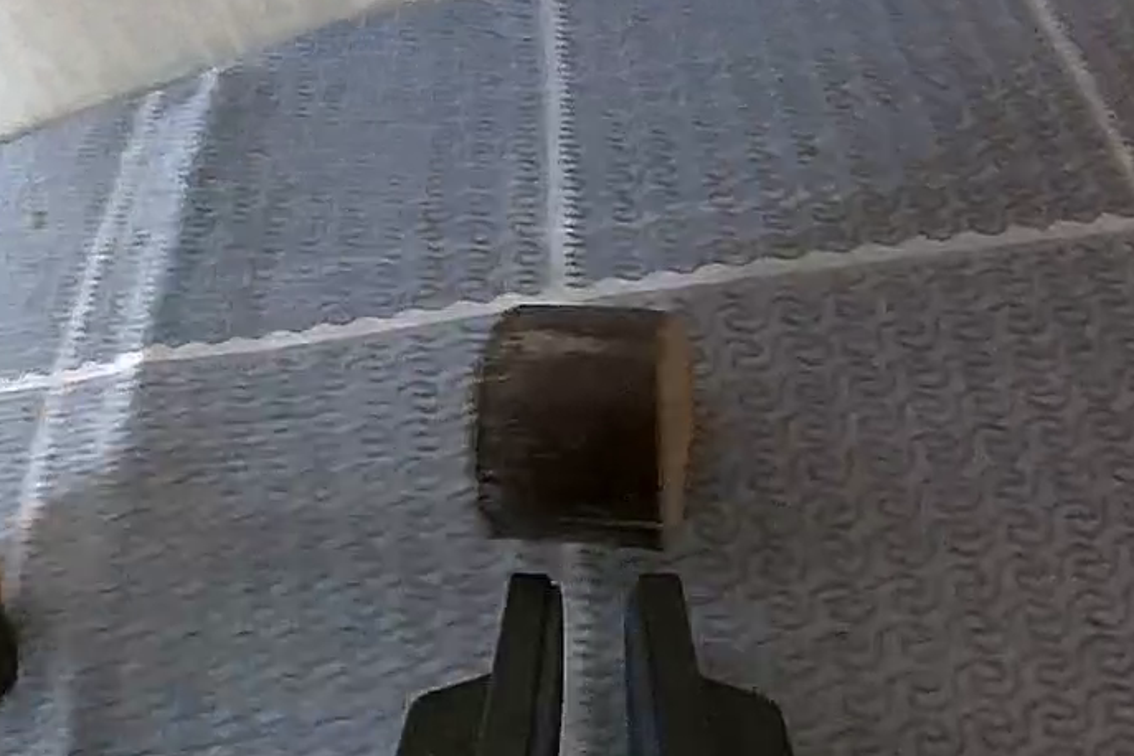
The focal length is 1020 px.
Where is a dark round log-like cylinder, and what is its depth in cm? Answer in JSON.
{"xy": [580, 392], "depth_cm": 12.6}
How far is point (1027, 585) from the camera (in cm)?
12.8
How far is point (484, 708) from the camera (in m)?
0.091
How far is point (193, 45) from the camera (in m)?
0.246
